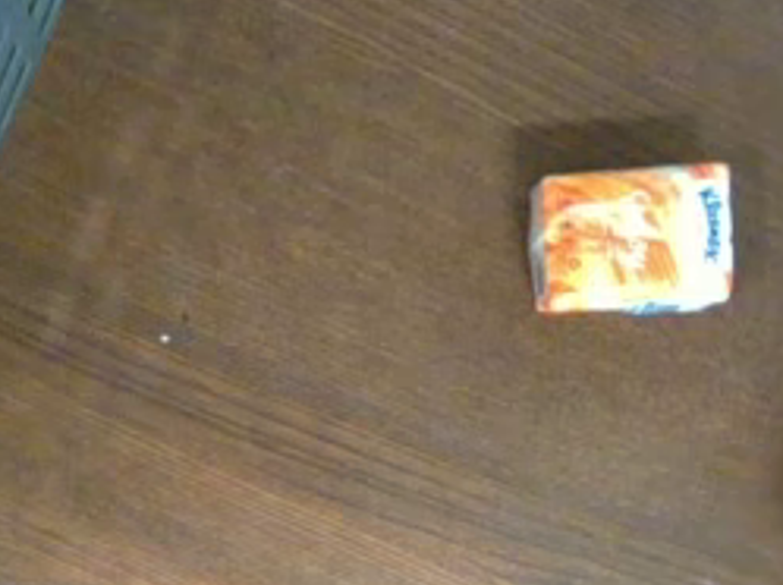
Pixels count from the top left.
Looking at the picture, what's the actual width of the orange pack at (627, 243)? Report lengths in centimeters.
about 7.8 cm
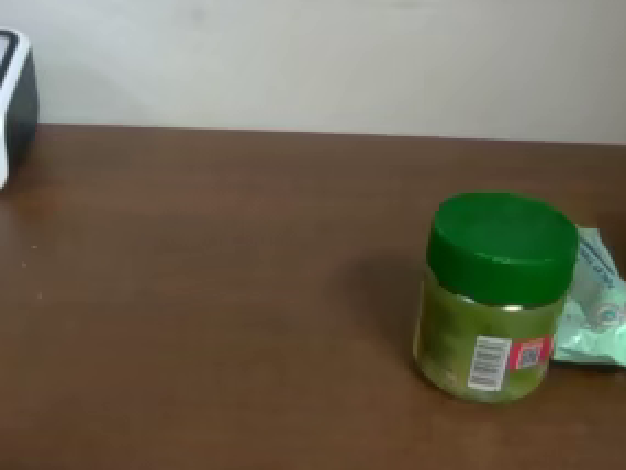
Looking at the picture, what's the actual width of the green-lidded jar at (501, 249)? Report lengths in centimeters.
about 6.3 cm
